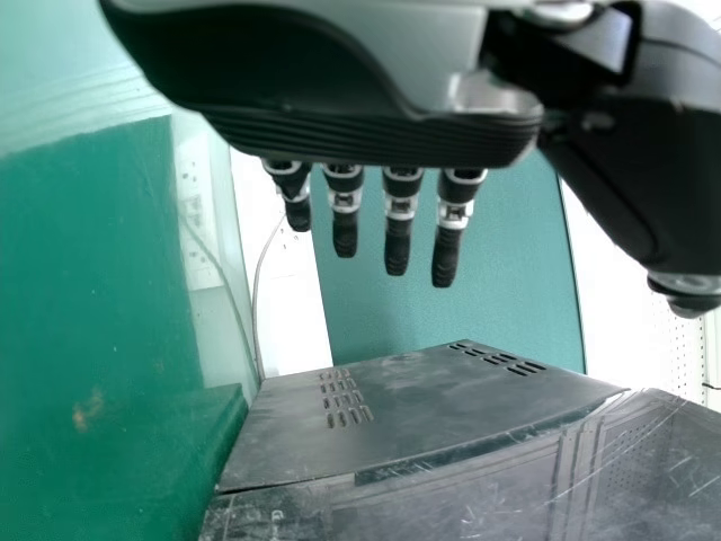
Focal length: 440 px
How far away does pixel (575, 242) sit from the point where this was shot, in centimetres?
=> Depth: 69.0 cm.
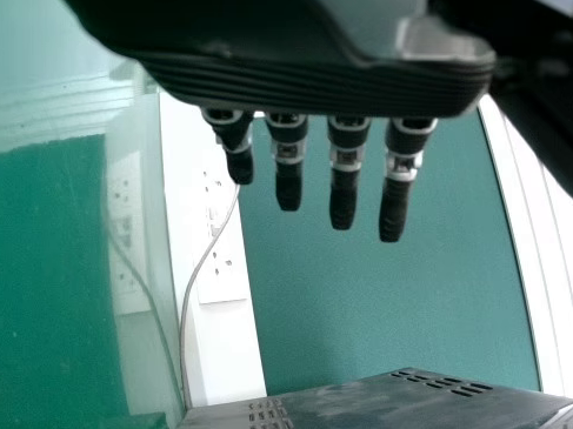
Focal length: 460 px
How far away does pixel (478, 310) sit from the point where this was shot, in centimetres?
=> Depth: 62.9 cm.
